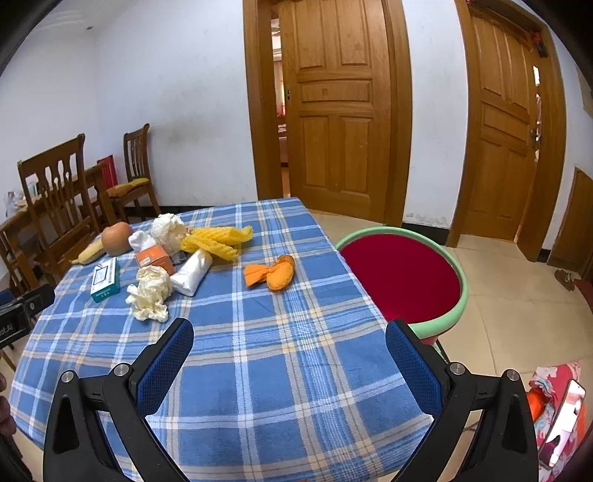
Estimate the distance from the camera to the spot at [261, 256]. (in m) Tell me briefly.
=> About 0.342 m.
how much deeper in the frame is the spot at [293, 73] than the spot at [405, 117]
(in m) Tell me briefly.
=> By about 0.308 m.
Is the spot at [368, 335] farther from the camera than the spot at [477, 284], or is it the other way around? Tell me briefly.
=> The spot at [477, 284] is further away.
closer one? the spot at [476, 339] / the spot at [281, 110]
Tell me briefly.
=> The spot at [476, 339] is nearer.
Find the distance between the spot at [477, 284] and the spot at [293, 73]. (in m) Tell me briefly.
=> My estimate is 1.845 m.
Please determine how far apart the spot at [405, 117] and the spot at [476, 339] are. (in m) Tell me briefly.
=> Estimated: 1.173 m.
